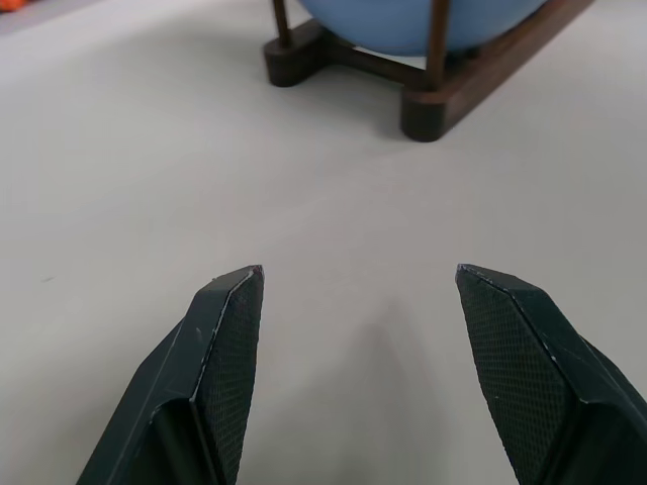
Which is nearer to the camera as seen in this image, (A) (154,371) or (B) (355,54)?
(A) (154,371)

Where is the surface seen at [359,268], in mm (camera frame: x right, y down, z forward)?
(13, 9, 143)

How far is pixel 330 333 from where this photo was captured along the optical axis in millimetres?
126

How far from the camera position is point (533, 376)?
0.221 feet

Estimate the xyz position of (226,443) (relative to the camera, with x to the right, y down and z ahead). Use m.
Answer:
(-0.017, 0.035, 0.069)

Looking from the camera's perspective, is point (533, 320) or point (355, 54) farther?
point (355, 54)

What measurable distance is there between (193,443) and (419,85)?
0.567 feet

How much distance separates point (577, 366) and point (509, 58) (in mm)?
196

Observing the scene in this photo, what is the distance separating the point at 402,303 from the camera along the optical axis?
0.13 metres

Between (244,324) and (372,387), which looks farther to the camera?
(372,387)

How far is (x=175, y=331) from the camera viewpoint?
0.07m

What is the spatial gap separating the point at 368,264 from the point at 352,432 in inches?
2.32

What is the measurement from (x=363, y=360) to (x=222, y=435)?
0.06 meters

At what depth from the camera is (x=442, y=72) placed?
0.575 ft

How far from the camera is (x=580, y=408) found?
0.06m

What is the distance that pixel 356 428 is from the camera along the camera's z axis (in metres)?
0.10

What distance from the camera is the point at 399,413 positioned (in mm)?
106

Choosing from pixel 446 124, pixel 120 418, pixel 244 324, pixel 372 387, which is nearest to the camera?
pixel 120 418

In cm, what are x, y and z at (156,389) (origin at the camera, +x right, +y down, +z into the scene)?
(-2.5, 2.2, 6.0)

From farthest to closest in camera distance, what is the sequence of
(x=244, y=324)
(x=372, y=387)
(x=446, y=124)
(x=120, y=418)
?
(x=446, y=124) → (x=372, y=387) → (x=244, y=324) → (x=120, y=418)

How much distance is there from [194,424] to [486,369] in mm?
61

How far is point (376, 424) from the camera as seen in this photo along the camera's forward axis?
10.4cm

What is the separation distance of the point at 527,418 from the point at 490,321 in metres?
0.02
